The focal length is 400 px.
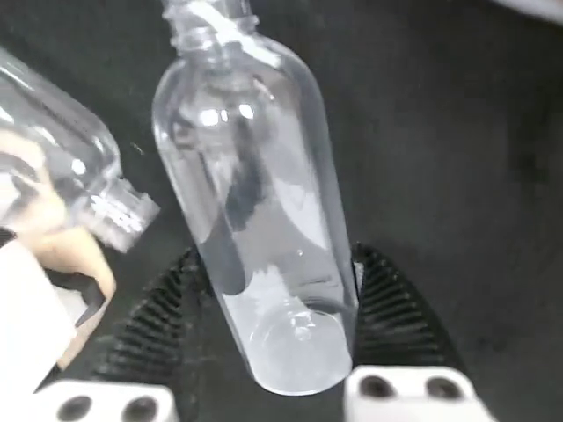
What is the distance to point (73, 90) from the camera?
0.13m

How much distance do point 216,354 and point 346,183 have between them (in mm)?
102

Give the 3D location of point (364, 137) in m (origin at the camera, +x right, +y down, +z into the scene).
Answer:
(0.027, -0.021, 0.122)

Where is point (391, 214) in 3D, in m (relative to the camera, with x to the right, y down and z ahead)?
(0.039, 0.003, 0.133)

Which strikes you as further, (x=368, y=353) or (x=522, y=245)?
(x=522, y=245)

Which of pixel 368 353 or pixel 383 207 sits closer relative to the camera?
pixel 368 353

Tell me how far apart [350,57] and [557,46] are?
53 millimetres

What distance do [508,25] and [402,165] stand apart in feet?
0.15

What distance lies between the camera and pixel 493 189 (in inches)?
4.89

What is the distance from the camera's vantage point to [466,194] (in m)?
0.13

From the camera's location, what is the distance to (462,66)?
10.9cm

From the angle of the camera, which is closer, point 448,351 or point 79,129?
point 448,351

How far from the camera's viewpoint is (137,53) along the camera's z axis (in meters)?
0.12

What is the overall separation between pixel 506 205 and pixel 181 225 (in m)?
0.11

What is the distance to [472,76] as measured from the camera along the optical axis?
0.361 feet

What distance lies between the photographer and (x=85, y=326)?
174 mm

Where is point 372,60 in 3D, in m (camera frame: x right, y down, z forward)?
(0.027, -0.041, 0.111)

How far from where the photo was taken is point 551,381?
0.16 metres

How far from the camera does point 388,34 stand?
0.354 feet

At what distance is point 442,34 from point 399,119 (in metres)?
0.02

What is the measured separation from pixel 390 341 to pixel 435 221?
55mm
